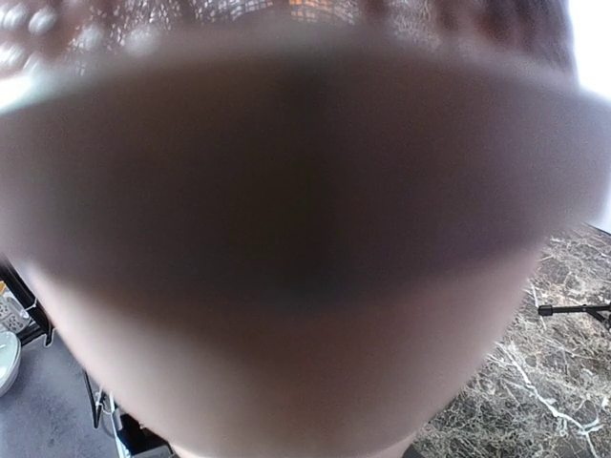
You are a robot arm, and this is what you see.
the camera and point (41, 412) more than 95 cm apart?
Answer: no
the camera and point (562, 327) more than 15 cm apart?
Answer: yes
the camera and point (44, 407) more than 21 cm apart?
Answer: yes
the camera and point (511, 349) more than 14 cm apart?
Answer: yes
